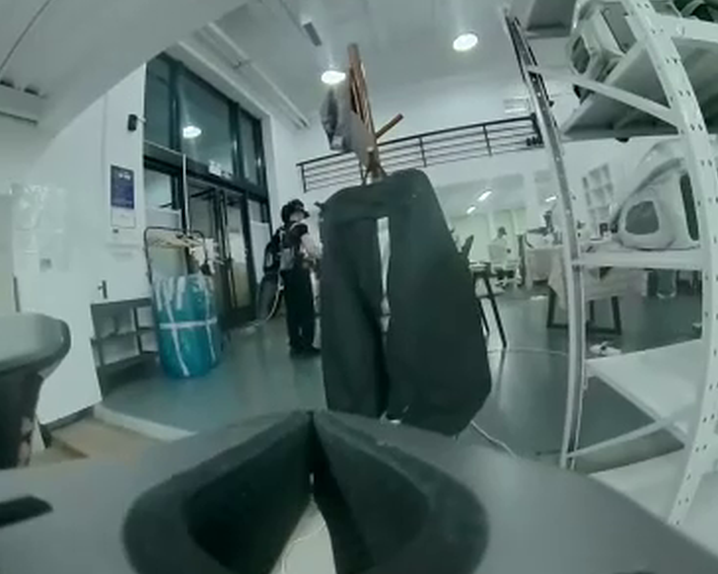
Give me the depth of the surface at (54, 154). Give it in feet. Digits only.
5.4
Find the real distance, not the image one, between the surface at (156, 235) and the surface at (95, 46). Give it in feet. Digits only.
7.0
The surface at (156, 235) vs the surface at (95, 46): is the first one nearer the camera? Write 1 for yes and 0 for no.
0
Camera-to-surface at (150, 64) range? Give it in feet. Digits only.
9.4
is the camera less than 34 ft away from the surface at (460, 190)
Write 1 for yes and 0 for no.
1
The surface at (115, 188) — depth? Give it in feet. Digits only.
7.6
